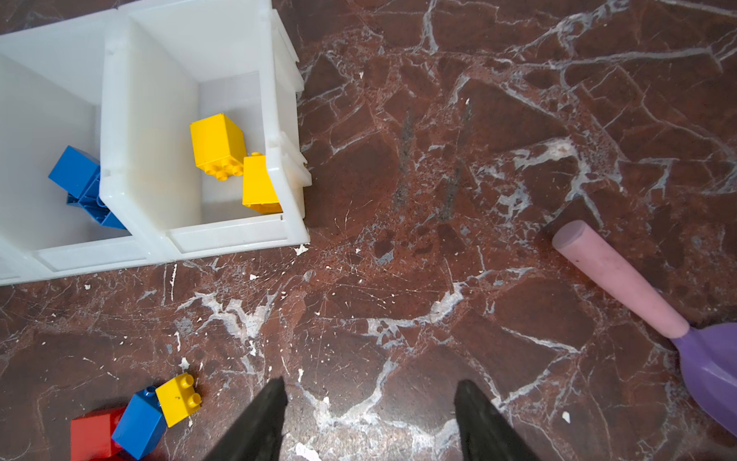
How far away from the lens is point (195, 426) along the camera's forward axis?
0.242 m

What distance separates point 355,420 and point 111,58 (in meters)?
0.322

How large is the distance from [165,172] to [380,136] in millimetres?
182

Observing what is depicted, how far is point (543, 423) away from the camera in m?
0.212

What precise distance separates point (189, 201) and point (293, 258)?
0.105m

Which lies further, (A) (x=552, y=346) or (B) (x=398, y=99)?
(B) (x=398, y=99)

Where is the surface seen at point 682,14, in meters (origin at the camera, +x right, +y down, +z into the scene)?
(0.269, -0.173, 0.243)

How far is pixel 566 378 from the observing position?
215 millimetres

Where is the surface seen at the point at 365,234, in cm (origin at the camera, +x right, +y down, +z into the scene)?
(-0.3, 0.4, 24.9)

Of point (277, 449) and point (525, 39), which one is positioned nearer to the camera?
point (277, 449)

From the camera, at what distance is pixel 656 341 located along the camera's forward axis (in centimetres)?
21.2

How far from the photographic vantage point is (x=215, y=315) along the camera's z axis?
10.00 inches

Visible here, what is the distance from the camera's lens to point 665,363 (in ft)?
0.686

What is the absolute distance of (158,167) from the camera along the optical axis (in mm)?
221

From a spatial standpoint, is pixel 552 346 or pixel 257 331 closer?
pixel 552 346

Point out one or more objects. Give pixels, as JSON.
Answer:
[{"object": "purple scoop", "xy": [732, 369]}]

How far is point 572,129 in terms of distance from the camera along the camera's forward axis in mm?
241

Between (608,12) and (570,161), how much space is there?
0.135 m
